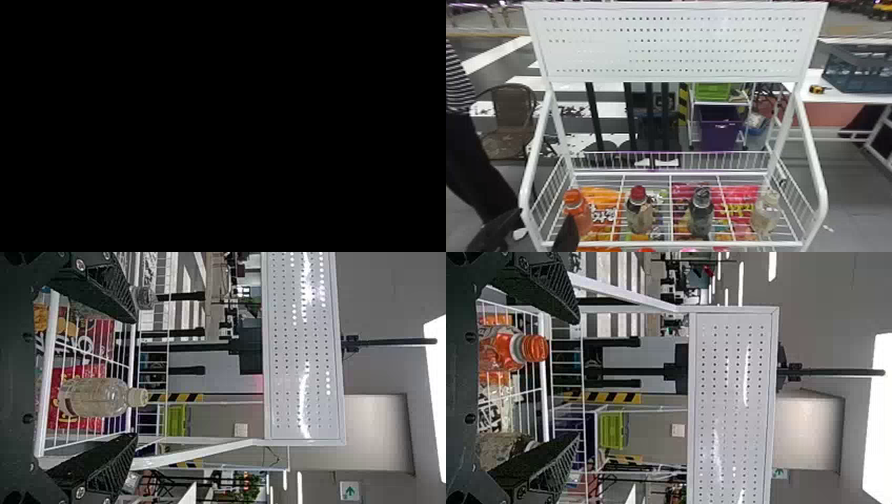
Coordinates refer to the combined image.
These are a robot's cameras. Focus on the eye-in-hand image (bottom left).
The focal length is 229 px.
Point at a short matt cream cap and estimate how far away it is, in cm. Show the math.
Position in the image: (138, 397)
Edges: (127, 397), (147, 397)
Apparent size = 147 - 127 = 20 px
Physical size: about 3.1 cm
Depth = focal length * physical size / apparent size = 229 * 3.1 / 20 = 35.5 cm
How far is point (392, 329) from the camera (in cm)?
234.8
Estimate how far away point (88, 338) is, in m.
0.586
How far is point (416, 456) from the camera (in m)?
1.932
